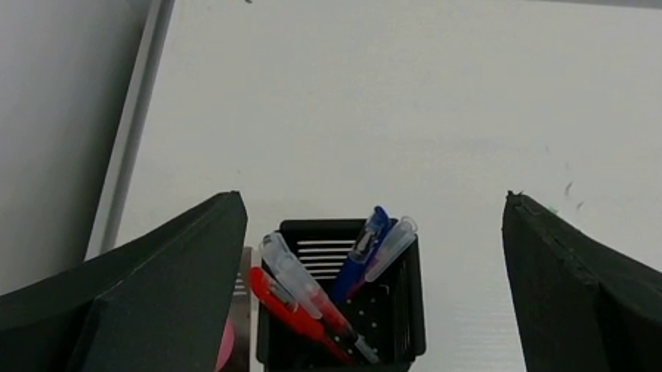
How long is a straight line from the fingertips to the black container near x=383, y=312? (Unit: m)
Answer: 0.279
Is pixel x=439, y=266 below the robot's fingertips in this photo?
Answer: yes
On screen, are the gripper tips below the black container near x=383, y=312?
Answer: no
